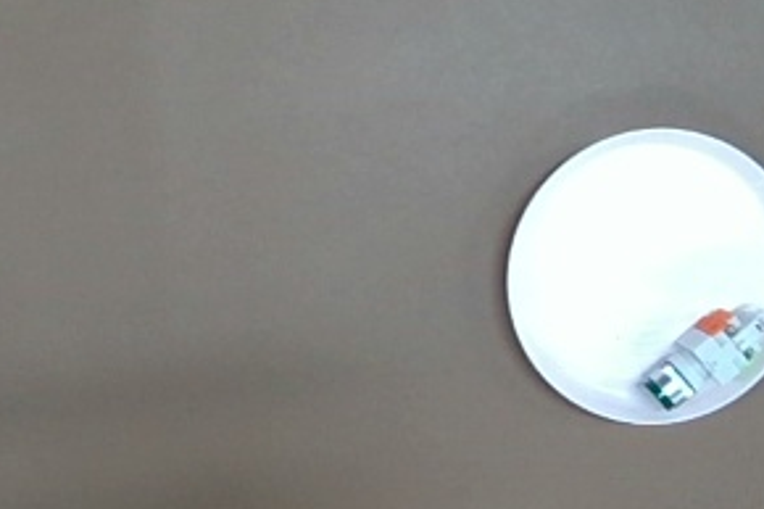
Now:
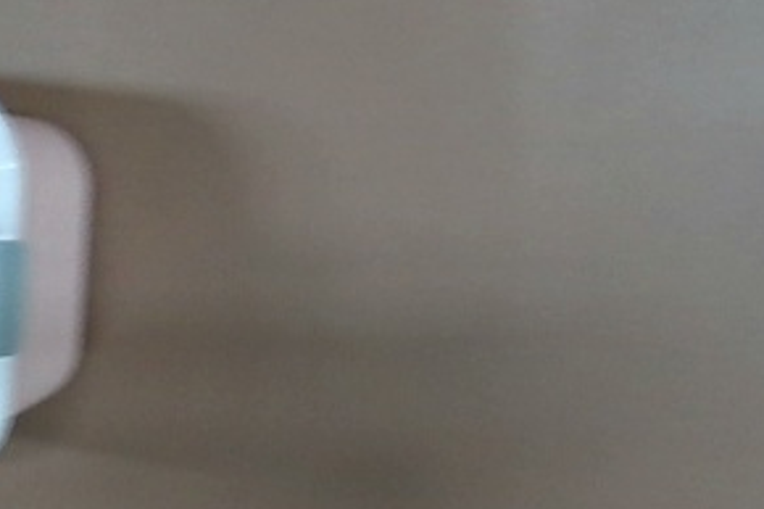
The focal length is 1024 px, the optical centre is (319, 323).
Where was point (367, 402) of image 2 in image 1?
[36, 411]
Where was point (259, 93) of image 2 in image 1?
out of view
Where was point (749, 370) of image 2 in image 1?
[387, 340]
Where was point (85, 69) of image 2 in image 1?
out of view
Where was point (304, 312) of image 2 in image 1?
out of view
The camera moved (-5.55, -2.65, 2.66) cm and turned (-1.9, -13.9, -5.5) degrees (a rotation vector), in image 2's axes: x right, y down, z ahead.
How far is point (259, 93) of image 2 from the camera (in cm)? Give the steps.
In image 1: out of view, so can't triangulate
Depth ≈ 66.1 cm
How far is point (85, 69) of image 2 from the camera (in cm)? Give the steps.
In image 1: out of view, so can't triangulate
Depth ≈ 69.2 cm
